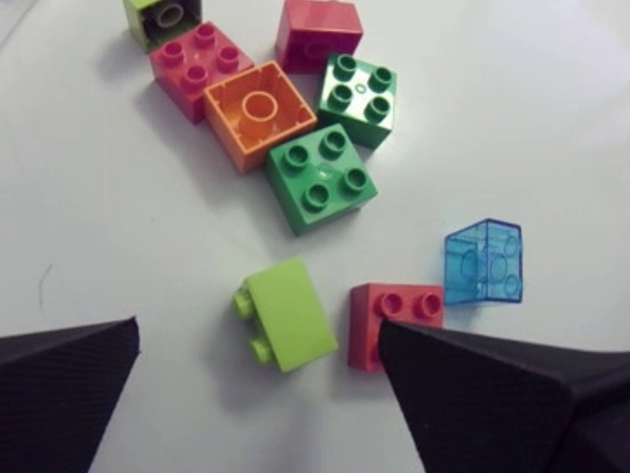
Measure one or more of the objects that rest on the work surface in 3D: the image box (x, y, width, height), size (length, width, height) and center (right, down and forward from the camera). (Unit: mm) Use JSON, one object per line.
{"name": "red toy block", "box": [149, 23, 105, 100], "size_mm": [32, 32, 23], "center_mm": [-47, -68, 148]}
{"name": "orange toy block", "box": [204, 61, 113, 112], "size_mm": [37, 37, 25], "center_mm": [-23, -45, 147]}

